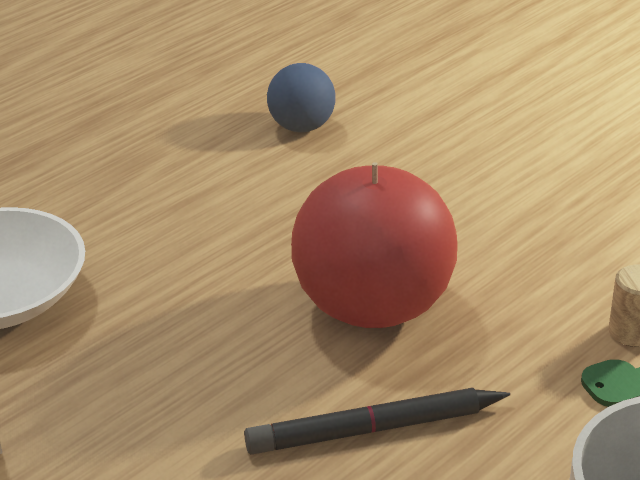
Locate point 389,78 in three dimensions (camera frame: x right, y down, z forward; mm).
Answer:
(43, -100, 857)

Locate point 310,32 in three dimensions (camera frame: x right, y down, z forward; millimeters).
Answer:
(-6, -136, 908)

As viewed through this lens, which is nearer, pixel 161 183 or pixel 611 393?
pixel 611 393

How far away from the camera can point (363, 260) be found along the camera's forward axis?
0.616 meters

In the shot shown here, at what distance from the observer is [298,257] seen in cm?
63.9

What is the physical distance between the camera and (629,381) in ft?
2.046

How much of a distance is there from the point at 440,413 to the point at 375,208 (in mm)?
95

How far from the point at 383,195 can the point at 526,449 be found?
129 millimetres

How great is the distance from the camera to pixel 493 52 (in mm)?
882

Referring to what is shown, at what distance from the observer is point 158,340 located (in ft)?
2.156

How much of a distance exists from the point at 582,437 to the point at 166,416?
0.685ft

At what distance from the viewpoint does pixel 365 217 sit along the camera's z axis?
24.38 inches

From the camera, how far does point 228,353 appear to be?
25.54 inches

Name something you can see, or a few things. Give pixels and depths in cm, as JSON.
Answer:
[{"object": "ball", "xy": [301, 97], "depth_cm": 78.0}]

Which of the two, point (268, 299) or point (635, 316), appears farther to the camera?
point (268, 299)

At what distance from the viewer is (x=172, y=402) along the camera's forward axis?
2.041 ft

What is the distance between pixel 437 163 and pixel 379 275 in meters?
0.175

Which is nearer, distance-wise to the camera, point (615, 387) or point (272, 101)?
point (615, 387)
